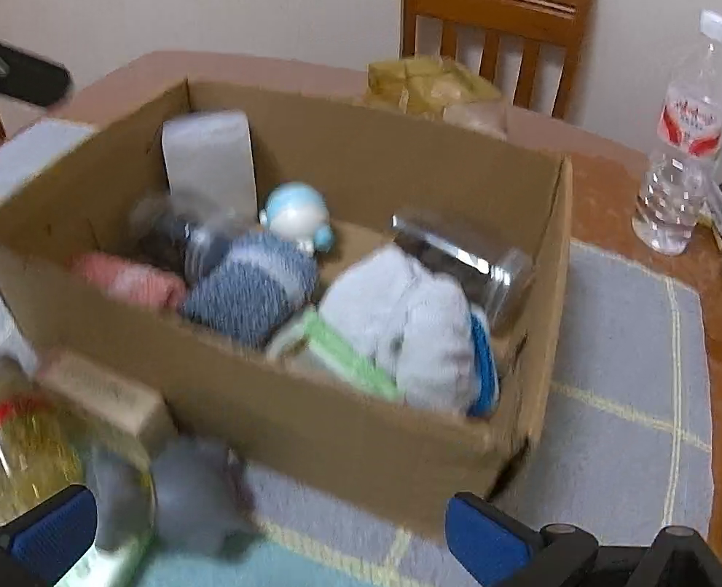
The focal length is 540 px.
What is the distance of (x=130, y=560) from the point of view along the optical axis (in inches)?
8.38

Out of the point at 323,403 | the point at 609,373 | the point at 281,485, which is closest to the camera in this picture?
the point at 323,403

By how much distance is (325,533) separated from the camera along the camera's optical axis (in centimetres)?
24.9

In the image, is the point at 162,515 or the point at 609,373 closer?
the point at 162,515

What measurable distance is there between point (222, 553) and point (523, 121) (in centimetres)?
57.3

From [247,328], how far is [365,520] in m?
0.129

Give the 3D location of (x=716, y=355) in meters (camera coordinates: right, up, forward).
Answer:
(0.290, -0.038, 0.367)

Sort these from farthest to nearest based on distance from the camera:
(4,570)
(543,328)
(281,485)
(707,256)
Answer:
(707,256), (281,485), (543,328), (4,570)

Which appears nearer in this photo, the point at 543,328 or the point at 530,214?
the point at 543,328

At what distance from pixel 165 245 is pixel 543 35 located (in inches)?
37.49

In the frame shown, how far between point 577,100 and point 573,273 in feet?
2.777

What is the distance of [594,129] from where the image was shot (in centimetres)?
110.1

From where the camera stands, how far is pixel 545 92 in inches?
42.32

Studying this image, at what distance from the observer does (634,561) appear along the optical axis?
7.6cm

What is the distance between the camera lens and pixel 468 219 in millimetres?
376

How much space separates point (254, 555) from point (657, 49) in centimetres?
116.9

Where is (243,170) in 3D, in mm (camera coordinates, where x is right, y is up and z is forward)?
(-84, 92, 387)

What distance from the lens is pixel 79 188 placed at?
0.314 m

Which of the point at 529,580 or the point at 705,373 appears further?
the point at 705,373

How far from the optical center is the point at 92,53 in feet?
4.618

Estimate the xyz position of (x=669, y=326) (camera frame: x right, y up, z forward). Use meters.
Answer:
(0.245, -0.017, 0.377)

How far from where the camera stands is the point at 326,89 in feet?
2.096

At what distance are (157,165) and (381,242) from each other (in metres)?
0.181
